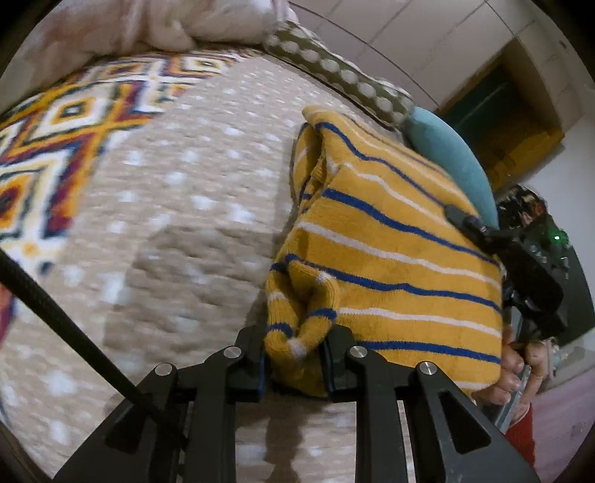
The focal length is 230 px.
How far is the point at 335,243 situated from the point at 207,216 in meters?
0.082

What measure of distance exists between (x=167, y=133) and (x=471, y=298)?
0.973 ft

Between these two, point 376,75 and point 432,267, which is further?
point 376,75

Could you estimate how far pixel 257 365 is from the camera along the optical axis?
2.85 inches

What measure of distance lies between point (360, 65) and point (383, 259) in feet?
6.963

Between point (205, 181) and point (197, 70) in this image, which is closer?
point (205, 181)

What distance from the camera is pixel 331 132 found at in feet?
0.546

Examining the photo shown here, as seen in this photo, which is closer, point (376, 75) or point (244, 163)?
point (244, 163)

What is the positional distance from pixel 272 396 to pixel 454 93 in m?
2.454

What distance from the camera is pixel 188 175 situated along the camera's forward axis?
0.473 ft

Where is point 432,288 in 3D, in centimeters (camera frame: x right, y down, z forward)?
(10.4, 3.0, 14.9)

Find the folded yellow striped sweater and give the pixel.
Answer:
(390, 268)

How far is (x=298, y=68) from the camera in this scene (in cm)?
43.0

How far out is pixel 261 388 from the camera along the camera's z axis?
2.56 inches

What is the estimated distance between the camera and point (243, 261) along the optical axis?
0.138 metres

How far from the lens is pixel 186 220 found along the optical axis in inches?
5.09

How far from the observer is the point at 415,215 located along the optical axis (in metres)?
0.165

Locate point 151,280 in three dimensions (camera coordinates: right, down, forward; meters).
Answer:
(-0.075, 0.016, 0.100)
